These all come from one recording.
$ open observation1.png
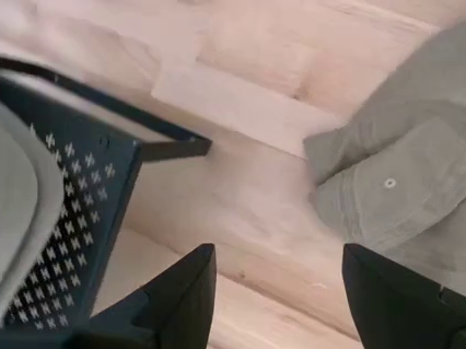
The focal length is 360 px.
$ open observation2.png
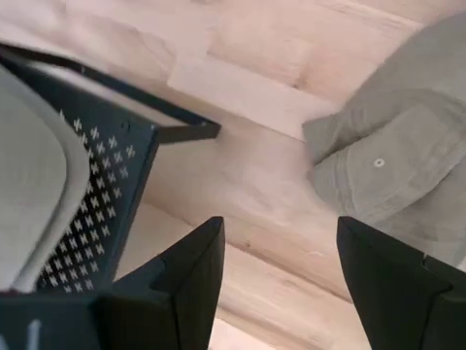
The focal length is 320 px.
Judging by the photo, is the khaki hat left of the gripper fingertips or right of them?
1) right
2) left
1) right

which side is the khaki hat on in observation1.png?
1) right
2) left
1) right

